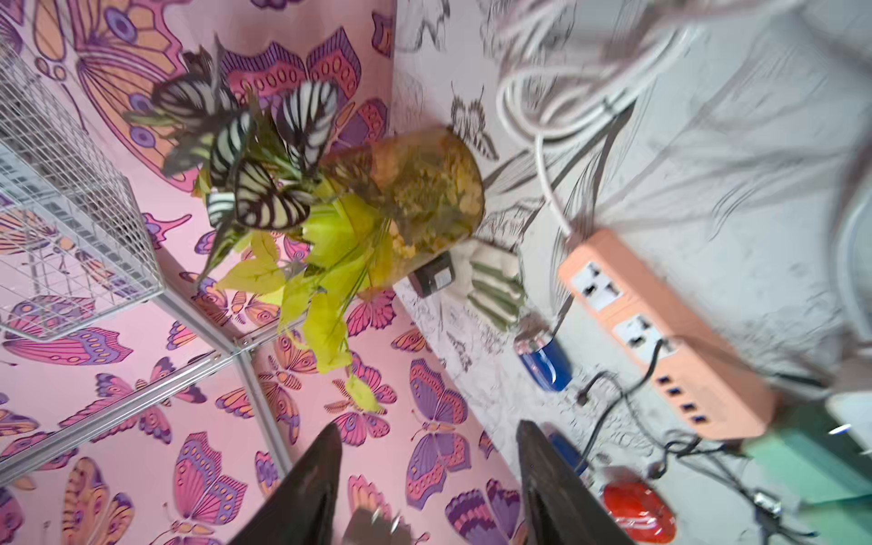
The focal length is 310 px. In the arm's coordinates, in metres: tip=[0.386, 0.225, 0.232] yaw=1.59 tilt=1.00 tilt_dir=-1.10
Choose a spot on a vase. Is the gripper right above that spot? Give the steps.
Vase: pixel (425, 188)
Going straight down, the gripper lands at: (735, 187)
Error right in the picture ≈ -0.208 m
Error up in the picture ≈ -0.087 m
Picture right, in the arm's axes = (cos(yaw), sin(yaw)) = (cos(1.59), sin(1.59)) = (-0.019, 1.000)
Picture up, in the arm's axes = (-sin(yaw), cos(yaw)) = (-1.000, -0.019)
Move = error right * picture right + error up * picture up = -0.208 * (-0.019, 1.000) + (-0.087) * (-1.000, -0.019) = (0.091, -0.206) m
Target = tip + move = (0.386, 0.225) + (0.091, -0.206) = (0.477, 0.019) m
Distance to move = sqrt(0.091^2 + (-0.206)^2) = 0.225 m
Lined up (within 0.02 m)? 0.225 >= 0.02, so no
